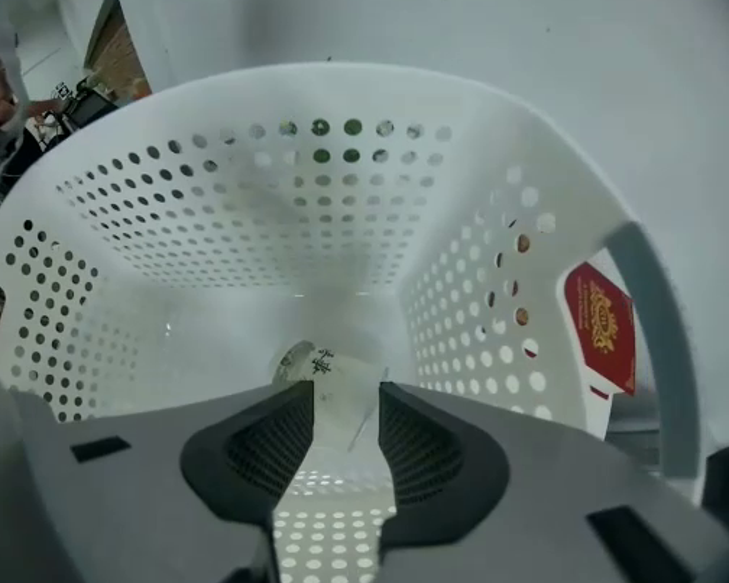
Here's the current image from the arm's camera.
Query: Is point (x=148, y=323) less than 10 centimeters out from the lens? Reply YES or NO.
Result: NO
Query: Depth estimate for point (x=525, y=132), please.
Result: roughly 7.3 centimeters
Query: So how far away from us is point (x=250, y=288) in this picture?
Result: roughly 22.9 centimeters
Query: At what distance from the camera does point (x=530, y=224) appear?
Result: roughly 8.3 centimeters
